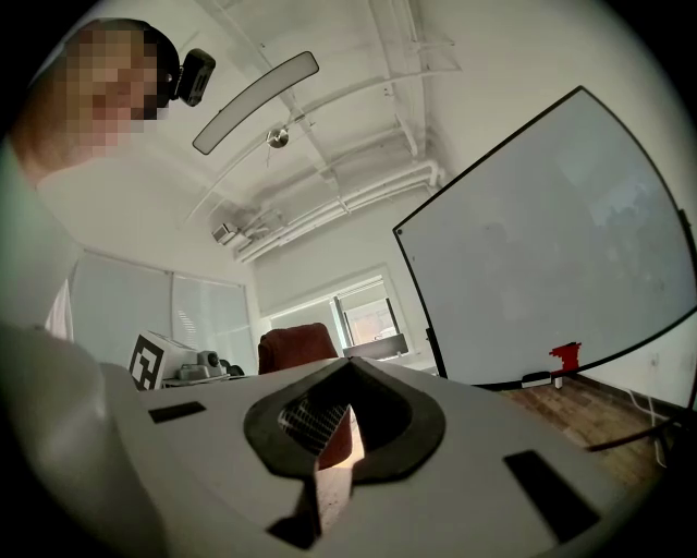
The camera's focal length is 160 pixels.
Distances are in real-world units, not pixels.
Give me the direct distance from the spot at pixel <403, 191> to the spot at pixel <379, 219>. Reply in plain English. roughly 1.8 ft
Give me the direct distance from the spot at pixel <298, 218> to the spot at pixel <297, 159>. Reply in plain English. roughly 3.2 ft
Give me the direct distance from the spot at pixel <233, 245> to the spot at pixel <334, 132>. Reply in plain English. roughly 8.0 ft
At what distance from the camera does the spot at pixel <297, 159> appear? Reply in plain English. Its depth is about 7.1 ft.
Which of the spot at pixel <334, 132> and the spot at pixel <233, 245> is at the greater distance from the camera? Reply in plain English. Looks like the spot at pixel <233, 245>.
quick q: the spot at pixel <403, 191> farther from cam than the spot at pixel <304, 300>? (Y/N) N
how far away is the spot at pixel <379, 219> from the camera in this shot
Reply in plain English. Approximately 7.5 ft.
